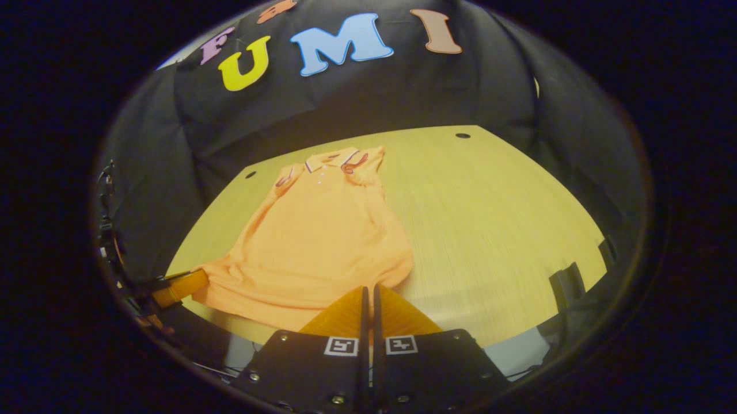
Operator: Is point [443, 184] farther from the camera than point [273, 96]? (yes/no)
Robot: No
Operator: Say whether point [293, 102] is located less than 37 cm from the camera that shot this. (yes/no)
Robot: No
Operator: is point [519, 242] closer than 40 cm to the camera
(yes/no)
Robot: Yes
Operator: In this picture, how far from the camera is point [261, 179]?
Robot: 57.0 cm
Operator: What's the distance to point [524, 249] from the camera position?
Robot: 20.7 cm
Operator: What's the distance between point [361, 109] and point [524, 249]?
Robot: 68.5 cm
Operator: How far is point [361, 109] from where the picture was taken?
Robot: 58.8 cm
